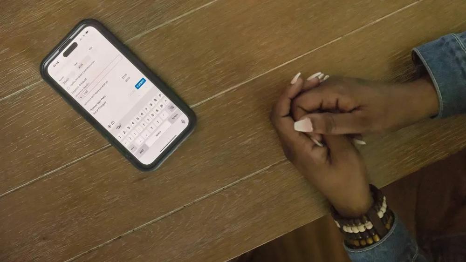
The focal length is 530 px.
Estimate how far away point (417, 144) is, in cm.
53.2
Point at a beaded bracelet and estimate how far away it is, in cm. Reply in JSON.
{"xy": [366, 223], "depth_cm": 51.0}
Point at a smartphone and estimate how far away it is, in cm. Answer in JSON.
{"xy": [118, 94], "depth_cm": 51.7}
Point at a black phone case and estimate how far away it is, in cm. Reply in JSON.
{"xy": [139, 67], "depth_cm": 51.3}
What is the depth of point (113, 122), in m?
0.518
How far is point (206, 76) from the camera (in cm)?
51.8
